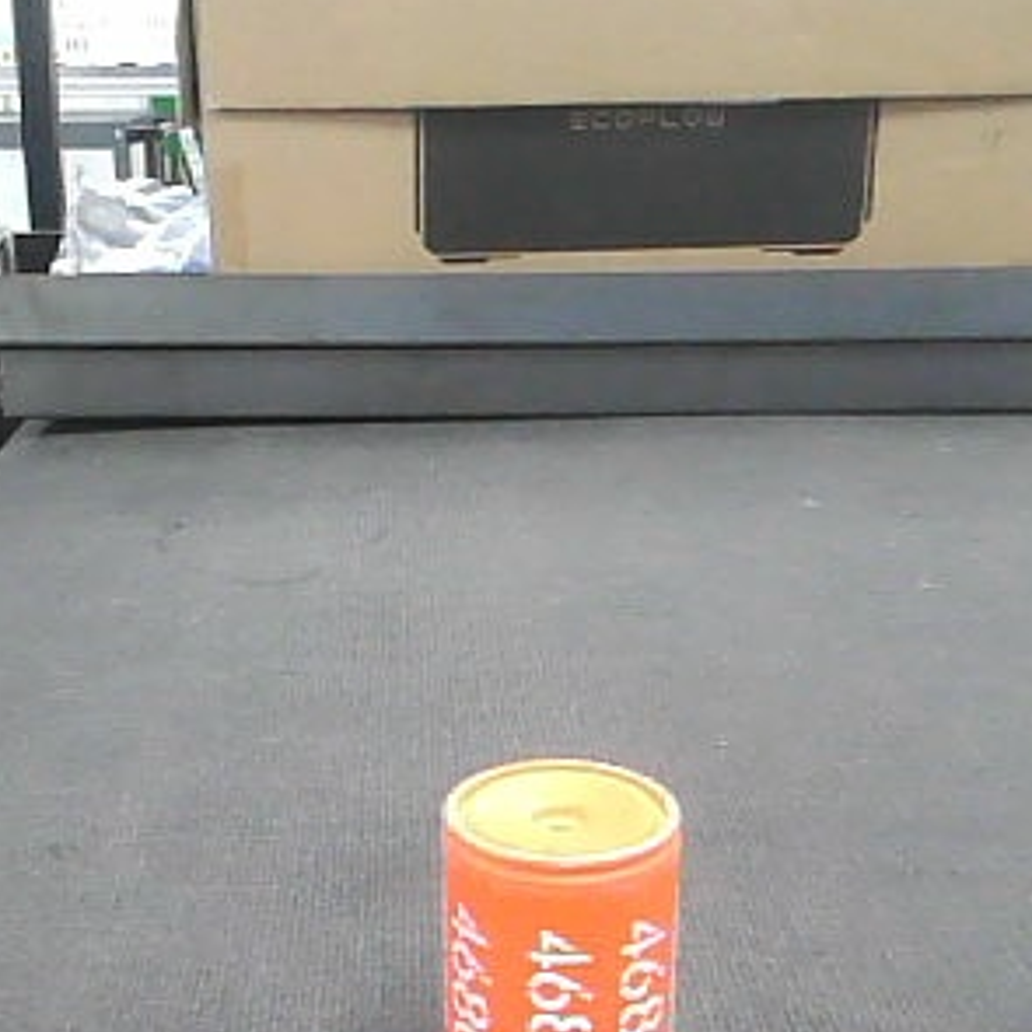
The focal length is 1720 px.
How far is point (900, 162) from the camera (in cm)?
89.4
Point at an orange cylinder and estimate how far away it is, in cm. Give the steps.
Location: (561, 851)
Opposite edges: (446, 977), (673, 977)
Size in pixels = 673 - 446 = 227 px
Actual size: about 4.3 cm
Distance = focal length * actual size / size in pixels = 1720 * 4.3 / 227 = 32.6 cm
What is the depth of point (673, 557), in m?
0.710
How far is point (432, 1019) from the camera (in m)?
0.404
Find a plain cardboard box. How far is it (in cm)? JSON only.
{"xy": [960, 26], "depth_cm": 86.5}
